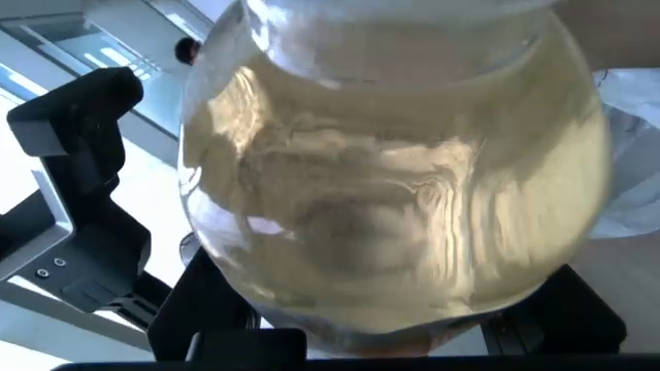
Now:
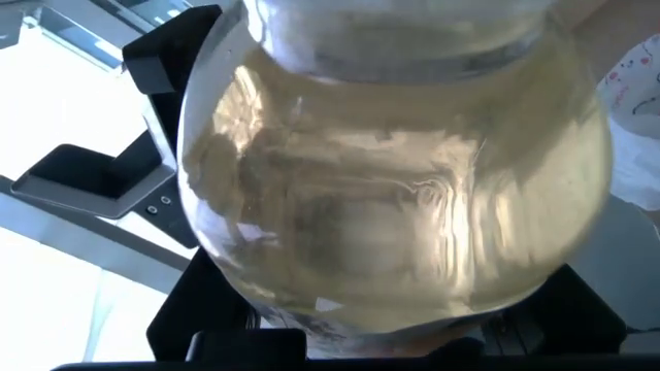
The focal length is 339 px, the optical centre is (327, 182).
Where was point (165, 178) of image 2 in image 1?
[63, 241]
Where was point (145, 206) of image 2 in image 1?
[34, 269]
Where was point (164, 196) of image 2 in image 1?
[58, 257]
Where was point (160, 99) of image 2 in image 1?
[54, 162]
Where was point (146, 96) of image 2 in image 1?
[39, 158]
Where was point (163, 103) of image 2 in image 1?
[60, 167]
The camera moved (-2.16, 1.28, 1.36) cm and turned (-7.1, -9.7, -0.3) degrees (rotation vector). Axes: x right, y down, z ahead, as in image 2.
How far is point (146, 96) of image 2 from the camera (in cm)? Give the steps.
Match in image 1: (39, 158)
Lens distortion: small
With the camera's turn undone = (39, 158) rotated by (7.1, 9.7, 0.3) degrees = (123, 119)
Shift in x = 123 - 146 = -23 px
Pixels from centre = 123 - 327 = -204 px
Depth = (focal length × move right - pixels from centre × move ahead) / shift = (339 × (-2.16) - (-204) × 1.36) / (-23) = (-732.24 - (-277.44)) / (-23) = -454.8 / (-23) = 19.8 cm
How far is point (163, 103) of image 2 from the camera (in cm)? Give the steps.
Match in image 1: (60, 167)
Lens distortion: small
With the camera's turn undone = (60, 167) rotated by (7.1, 9.7, 0.3) degrees = (140, 127)
Shift in y = 127 - 103 = 24 px
Pixels from centre = 127 - 182 = -55 px
Depth = (focal length × move down - pixels from centre × move ahead) / shift = (339 × 1.28 - (-55) × 1.36) / 24 = (433.92 - (-74.8)) / 24 = 508.72 / 24 = 21.2 cm
